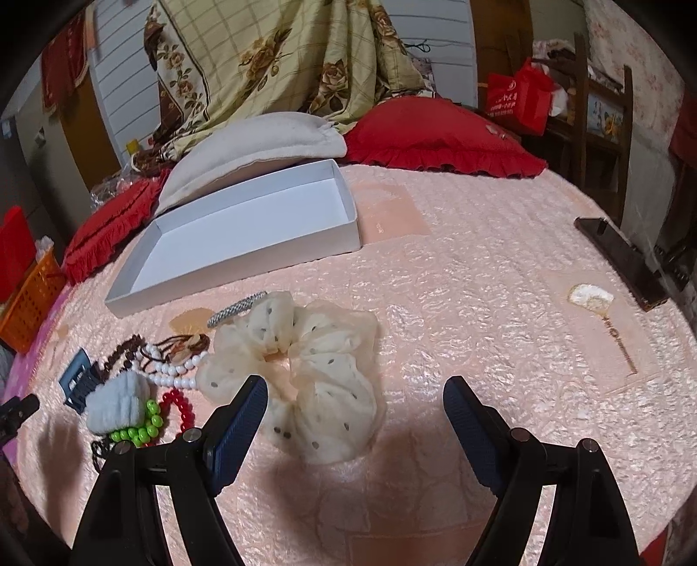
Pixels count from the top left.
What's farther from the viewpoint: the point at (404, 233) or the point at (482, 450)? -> the point at (404, 233)
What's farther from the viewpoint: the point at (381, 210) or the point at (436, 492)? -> the point at (381, 210)
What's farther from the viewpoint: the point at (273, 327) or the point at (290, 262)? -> the point at (290, 262)
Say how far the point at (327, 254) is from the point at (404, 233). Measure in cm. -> 8.3cm
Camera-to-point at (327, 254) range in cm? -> 26.1cm
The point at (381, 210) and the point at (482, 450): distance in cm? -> 28.4cm
